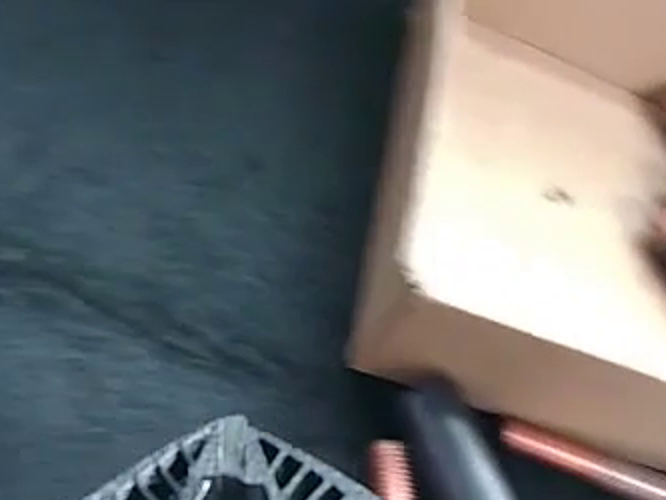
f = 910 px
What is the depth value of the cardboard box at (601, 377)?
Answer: 20.3 centimeters
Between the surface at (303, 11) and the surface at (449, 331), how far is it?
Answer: 13.3 centimeters
